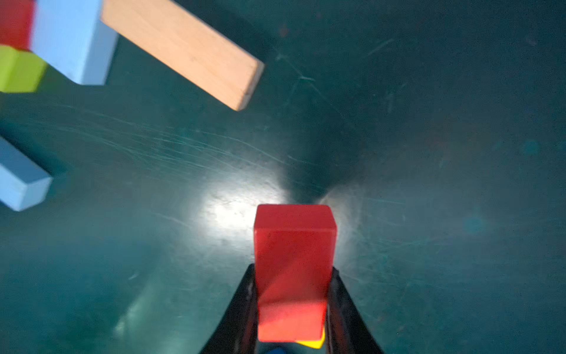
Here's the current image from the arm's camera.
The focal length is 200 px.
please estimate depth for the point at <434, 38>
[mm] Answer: Approx. 92 mm
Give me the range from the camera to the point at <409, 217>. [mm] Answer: Approx. 121 mm
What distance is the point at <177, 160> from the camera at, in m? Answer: Approx. 0.127 m
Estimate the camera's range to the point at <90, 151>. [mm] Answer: Approx. 133 mm
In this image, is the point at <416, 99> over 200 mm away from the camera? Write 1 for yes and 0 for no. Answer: 0
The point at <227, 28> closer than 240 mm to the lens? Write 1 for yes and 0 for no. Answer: 1
